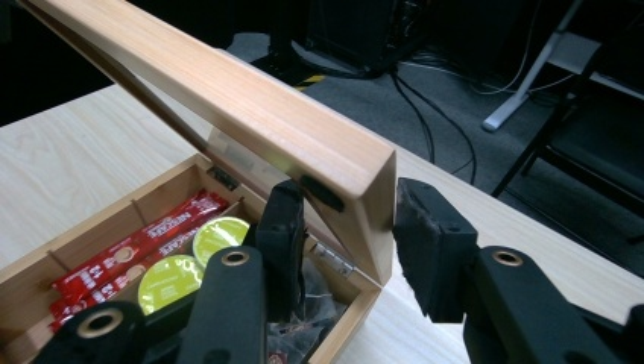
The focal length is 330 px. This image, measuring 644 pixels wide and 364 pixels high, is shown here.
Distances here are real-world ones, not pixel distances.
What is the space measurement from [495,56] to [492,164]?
20.55 inches

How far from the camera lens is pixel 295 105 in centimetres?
8.4

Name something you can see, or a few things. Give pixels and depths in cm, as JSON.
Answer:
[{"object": "lid", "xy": [228, 97], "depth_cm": 8.7}]

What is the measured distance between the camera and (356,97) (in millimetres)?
1672

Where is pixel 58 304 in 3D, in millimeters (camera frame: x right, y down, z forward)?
(-218, 102, 271)

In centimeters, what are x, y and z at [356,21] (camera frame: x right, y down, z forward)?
(17.3, -79.3, 163.1)

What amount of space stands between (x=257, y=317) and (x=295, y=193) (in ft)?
0.133

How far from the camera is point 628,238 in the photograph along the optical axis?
123.2 centimetres

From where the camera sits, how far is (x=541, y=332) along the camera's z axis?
0.161 ft

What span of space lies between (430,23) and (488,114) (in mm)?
698

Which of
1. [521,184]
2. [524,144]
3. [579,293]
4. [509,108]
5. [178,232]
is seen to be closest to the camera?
[178,232]

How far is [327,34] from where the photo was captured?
1.757 metres

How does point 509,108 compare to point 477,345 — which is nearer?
point 477,345

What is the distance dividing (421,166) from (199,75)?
0.421 metres

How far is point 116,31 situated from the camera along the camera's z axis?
0.324ft

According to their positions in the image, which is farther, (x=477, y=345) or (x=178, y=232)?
(x=178, y=232)

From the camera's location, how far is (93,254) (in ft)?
0.950

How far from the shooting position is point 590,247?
118.7 cm
